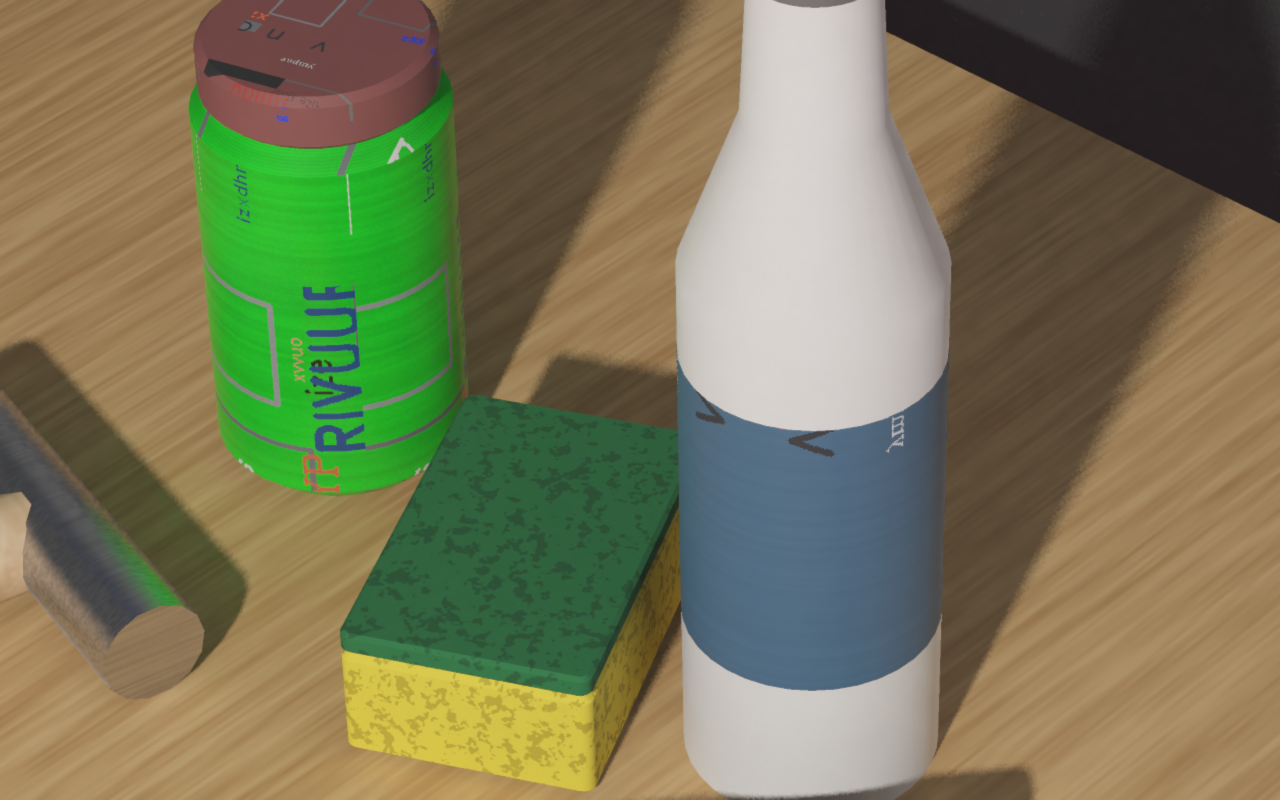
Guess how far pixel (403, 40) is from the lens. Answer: 111.7 centimetres
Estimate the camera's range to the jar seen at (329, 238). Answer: 111.9 centimetres
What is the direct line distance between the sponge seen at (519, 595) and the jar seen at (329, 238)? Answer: 10.1 centimetres
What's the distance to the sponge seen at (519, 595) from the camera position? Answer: 108.8 centimetres
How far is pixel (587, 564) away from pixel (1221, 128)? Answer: 33.7 centimetres
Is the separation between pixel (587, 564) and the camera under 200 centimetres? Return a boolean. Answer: true
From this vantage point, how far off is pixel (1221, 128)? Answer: 135.5 centimetres
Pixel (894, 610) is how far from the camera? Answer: 104.8 centimetres
